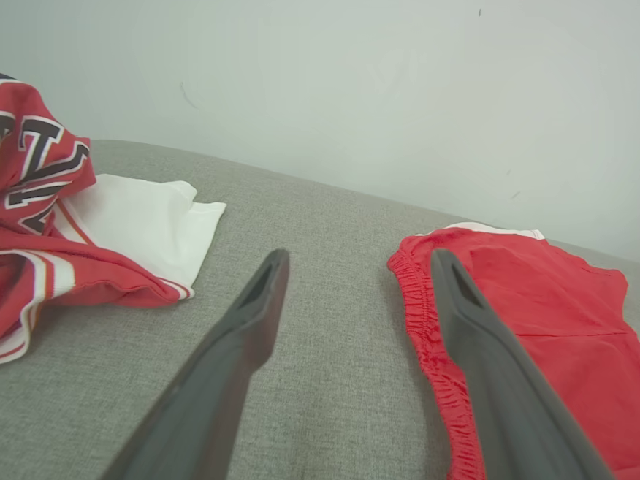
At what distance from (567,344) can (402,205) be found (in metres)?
0.231

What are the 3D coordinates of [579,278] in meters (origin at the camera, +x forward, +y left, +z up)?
(0.339, -0.263, -0.040)

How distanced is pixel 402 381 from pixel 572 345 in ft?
0.440

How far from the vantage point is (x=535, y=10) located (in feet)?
1.450

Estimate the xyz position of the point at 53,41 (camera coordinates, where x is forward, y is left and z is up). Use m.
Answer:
(0.523, 0.387, 0.289)

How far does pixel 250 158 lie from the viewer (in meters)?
0.594

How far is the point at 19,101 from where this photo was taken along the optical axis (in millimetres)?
192

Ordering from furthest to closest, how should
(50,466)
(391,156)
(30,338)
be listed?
(391,156)
(30,338)
(50,466)

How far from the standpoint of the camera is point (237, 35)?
0.498 metres

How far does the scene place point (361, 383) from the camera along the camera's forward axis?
0.689 feet

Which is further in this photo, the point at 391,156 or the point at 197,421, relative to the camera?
the point at 391,156

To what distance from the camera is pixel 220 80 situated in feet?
1.748

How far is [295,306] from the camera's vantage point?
246 mm

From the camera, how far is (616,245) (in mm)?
624

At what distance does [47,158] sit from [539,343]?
32.6 centimetres

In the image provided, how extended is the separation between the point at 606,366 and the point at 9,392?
0.362 metres

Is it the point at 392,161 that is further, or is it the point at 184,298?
the point at 392,161

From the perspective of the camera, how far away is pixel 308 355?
21.8 centimetres

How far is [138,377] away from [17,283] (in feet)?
0.261

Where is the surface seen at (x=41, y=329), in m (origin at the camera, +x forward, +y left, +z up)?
(0.204, 0.150, -0.048)

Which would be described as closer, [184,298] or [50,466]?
[50,466]

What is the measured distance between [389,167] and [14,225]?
48.2 cm

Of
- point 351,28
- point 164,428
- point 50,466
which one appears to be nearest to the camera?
point 164,428
